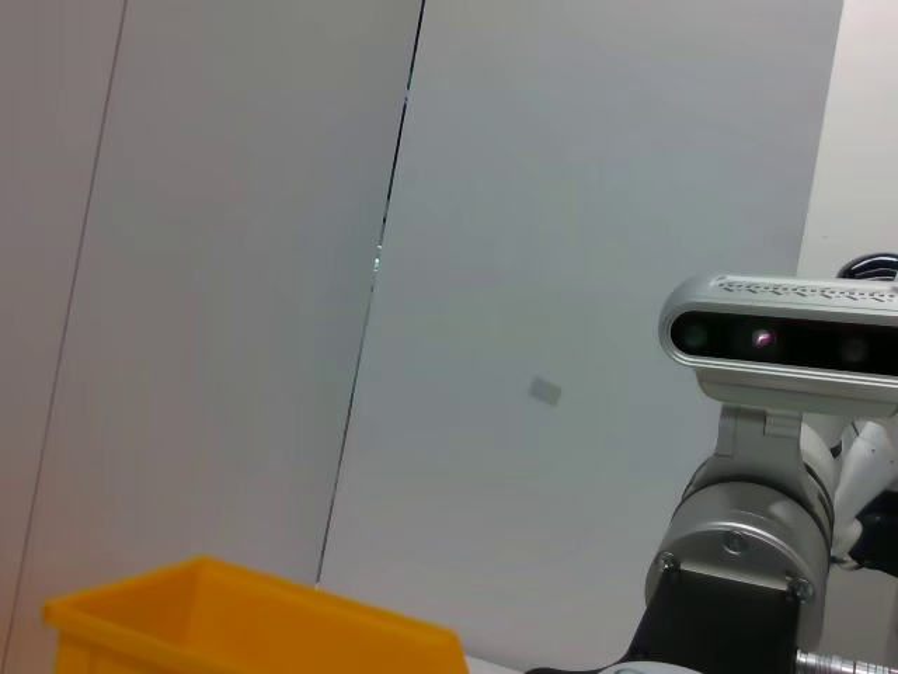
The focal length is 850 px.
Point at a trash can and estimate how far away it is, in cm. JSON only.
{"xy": [240, 619], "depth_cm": 54.6}
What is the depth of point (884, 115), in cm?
233.2
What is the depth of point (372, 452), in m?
0.865
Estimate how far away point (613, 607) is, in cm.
79.8
